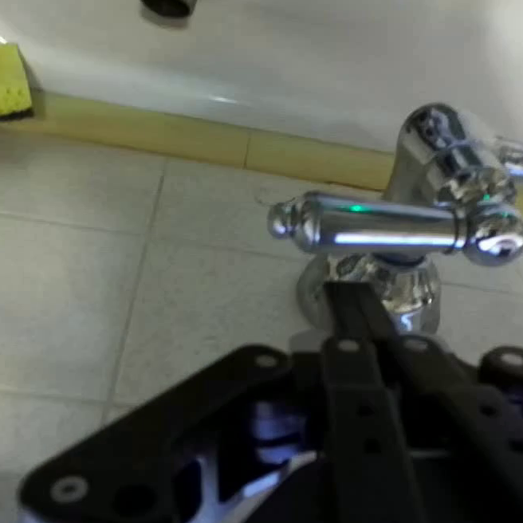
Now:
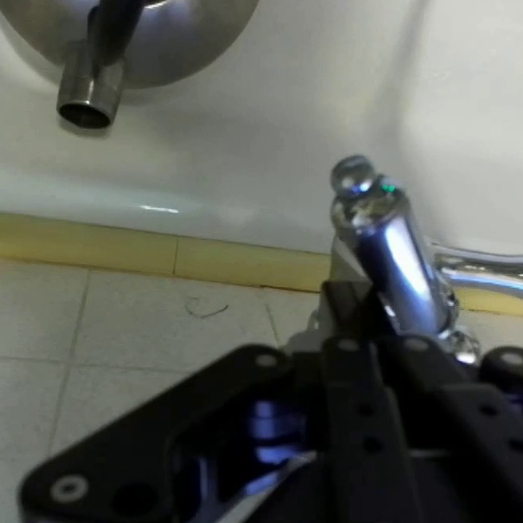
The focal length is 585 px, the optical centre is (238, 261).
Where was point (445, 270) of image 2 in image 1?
[508, 165]
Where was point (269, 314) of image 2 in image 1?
hidden
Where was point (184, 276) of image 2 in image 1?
[255, 168]
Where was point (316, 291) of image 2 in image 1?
[382, 190]
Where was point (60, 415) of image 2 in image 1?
[140, 279]
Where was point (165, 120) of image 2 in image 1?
[244, 13]
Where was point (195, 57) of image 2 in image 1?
out of view
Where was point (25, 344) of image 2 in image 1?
[110, 218]
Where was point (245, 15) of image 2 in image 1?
out of view
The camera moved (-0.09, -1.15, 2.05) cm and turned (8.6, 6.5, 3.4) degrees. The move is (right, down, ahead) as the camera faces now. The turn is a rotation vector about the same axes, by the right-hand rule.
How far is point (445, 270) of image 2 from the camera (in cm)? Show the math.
In image 1: (508, 165)
Lens distortion: small
Without the rotation = (508, 165) rotated by (-8.6, -6.5, -3.4) degrees = (425, 243)
Shift in y = 243 - 270 = -27 px
Pixels from centre = 243 - 261 = -18 px
Depth = (focal length * move down - pixels from centre * move ahead) / shift = (585 * (-1.15) - (-18) * 2.05) / (-27) = (-672.75 - (-36.9)) / (-27) = -635.85 / (-27) = 23.6 cm
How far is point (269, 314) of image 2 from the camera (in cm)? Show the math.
In image 1: hidden, so can't triangulate
Estimated depth ≈ 35.6 cm
